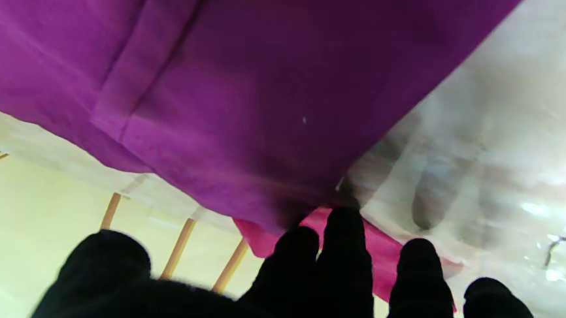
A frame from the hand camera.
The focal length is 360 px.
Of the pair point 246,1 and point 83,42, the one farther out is point 83,42.
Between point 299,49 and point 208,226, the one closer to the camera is point 299,49.
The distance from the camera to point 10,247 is 439 mm.
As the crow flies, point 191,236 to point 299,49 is 376 mm.
